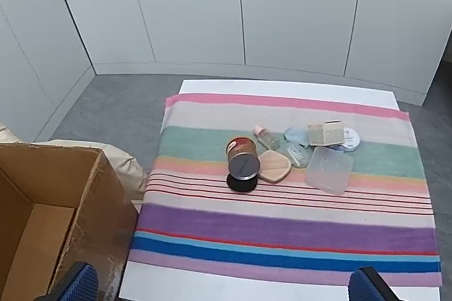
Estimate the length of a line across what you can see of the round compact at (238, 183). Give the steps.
Physical span ~ 5.5 cm
Edge pixels: (227, 182), (256, 185)
Span in the image = sqrt((256 - 227)**2 + (185 - 182)**2) = 29 px
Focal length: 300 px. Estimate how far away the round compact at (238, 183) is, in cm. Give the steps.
Distance from the camera = focal length * physical span / span in the image = 300 * 5.5 / 29 = 56.9 cm
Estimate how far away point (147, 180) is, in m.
0.593
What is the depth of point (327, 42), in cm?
115.2
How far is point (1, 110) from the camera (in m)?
1.021
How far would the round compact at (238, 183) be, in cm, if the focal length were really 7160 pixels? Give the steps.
Distance from the camera = focal length * physical span / span in the image = 7160 * 5.5 / 29 = 1357.9 cm
